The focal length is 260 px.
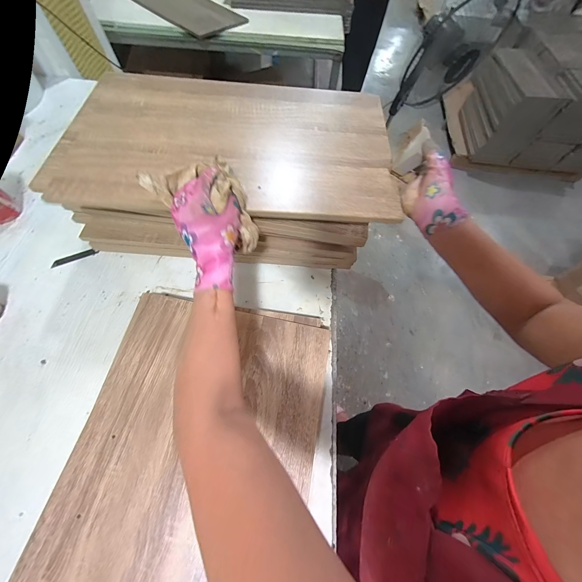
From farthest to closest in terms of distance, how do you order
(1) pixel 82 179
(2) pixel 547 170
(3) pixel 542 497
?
1. (2) pixel 547 170
2. (1) pixel 82 179
3. (3) pixel 542 497

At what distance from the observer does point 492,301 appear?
38.9 centimetres

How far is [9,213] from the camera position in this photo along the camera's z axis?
23.55 inches

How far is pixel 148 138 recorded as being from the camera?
0.471m

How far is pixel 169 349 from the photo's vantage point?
456 mm

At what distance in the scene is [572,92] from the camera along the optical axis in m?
1.546

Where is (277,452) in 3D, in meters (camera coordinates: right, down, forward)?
(-0.020, 0.243, 0.396)

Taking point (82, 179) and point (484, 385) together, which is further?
point (484, 385)

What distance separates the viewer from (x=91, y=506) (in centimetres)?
35.6

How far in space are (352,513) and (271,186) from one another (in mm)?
604

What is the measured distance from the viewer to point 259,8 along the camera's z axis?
1325mm

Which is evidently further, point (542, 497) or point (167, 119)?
point (167, 119)

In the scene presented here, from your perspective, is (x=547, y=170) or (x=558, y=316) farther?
(x=547, y=170)

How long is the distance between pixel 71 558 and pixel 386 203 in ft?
2.152

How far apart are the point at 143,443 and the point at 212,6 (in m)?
1.792

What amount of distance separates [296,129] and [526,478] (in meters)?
0.559

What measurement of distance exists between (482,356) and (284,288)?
4.437 feet

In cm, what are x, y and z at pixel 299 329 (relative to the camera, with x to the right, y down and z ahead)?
(1.6, 7.1, 48.1)

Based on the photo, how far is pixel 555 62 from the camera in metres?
1.654

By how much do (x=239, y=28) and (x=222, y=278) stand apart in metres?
1.491

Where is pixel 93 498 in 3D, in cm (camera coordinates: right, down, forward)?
(-27.1, 28.4, 36.0)

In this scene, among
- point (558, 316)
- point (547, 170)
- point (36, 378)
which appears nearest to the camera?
point (558, 316)

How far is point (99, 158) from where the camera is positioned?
0.441 m
